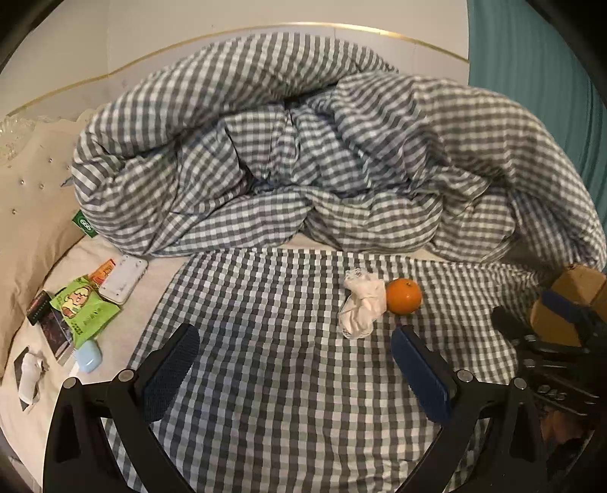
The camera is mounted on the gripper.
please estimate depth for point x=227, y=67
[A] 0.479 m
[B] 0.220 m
B
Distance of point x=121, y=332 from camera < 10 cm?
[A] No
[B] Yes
A
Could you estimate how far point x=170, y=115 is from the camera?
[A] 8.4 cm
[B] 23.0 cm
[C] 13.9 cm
B
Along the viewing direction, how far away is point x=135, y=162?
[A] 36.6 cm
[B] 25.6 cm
B
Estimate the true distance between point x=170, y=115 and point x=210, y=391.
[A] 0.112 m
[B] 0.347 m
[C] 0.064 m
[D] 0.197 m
B
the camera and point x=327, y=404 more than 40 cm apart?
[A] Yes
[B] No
B
